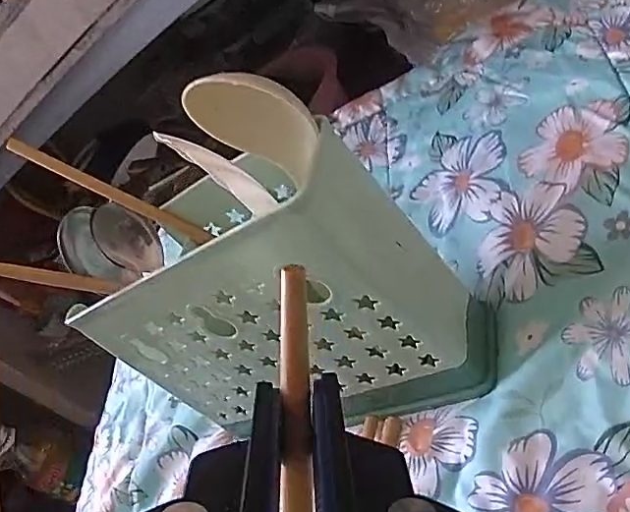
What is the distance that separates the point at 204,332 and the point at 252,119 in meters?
0.119

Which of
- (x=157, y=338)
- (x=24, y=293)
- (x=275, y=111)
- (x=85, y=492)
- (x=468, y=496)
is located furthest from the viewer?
(x=24, y=293)

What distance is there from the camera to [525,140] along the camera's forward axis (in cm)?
34.9

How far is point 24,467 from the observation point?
1.185m

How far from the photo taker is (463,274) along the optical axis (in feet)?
1.119

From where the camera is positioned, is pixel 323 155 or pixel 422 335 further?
pixel 422 335

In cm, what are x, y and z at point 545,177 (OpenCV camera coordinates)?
(13.1, -4.4, 32.2)

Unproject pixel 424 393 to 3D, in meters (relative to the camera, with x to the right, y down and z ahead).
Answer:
(0.056, 0.070, 0.299)

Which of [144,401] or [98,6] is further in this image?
[144,401]

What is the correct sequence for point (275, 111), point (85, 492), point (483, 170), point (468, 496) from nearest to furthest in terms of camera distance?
point (275, 111) < point (468, 496) < point (483, 170) < point (85, 492)

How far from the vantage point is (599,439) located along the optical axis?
22.6 cm

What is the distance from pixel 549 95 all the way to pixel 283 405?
0.312 metres

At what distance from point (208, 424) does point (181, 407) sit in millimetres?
37

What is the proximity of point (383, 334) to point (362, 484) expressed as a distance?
186mm

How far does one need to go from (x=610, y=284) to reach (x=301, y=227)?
0.147 meters

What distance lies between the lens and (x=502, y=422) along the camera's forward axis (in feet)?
0.843

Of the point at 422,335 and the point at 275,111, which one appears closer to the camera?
the point at 275,111

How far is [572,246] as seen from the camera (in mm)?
288

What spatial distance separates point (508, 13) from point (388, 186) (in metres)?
0.188

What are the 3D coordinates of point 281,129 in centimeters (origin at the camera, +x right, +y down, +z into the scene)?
(-1.3, -4.9, 23.2)

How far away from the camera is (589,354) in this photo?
24.7 cm

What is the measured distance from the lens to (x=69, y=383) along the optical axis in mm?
1220

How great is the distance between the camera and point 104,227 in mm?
356
